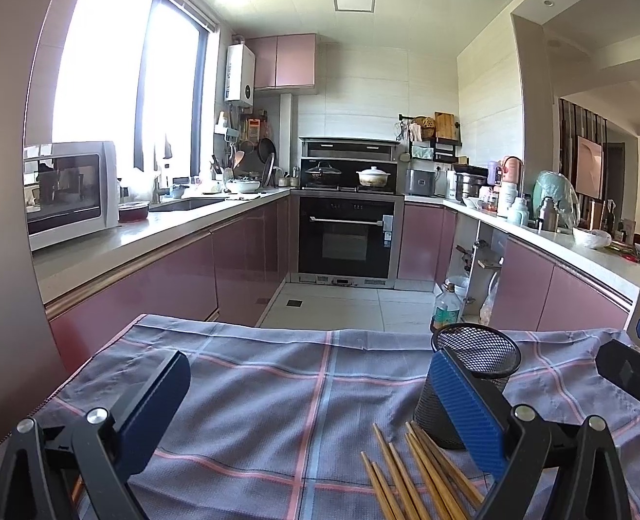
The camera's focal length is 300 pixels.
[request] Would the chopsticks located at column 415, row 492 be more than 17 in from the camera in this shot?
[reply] No.
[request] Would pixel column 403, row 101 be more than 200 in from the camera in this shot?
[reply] No.
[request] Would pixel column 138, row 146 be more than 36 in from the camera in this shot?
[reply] Yes.
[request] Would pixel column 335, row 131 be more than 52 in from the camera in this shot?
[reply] Yes.
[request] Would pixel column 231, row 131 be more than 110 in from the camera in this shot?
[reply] No.
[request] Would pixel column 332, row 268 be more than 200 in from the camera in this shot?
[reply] No.
